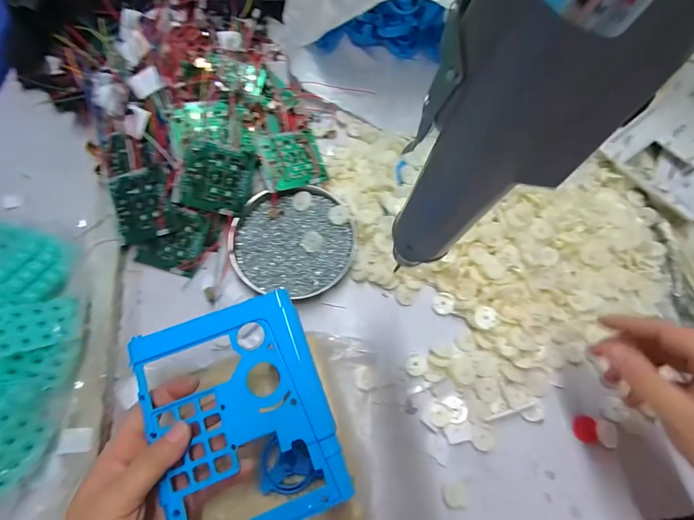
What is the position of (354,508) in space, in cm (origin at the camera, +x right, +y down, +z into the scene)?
(0.7, 20.5, 28.9)

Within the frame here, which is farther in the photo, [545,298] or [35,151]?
[35,151]

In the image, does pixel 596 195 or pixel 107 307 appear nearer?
pixel 107 307

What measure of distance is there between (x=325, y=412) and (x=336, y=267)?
16.0 cm

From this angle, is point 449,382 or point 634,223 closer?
point 449,382

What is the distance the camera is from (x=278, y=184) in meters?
0.396

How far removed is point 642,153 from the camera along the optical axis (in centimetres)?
44.2

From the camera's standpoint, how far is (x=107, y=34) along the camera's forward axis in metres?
0.362

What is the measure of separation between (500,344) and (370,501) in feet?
0.630

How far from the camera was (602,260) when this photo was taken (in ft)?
1.259

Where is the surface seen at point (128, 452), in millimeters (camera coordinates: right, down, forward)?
(-150, 133, 241)

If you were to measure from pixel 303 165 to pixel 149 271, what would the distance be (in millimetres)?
213

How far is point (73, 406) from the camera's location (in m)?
0.334

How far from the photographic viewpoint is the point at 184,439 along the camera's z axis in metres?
0.247

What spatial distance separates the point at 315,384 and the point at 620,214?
0.397m

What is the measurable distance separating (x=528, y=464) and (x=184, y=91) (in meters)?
0.499

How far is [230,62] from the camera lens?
16.09 inches

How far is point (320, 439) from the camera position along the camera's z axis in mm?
257

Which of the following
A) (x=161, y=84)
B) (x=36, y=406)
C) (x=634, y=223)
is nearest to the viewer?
(x=36, y=406)

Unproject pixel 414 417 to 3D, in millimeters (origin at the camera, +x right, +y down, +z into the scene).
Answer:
(65, 154, 342)

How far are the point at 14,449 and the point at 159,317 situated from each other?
14.8 cm

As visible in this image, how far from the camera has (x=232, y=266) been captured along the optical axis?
0.381 meters

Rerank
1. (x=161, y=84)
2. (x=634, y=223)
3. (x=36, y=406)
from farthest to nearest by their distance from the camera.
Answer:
1. (x=634, y=223)
2. (x=161, y=84)
3. (x=36, y=406)
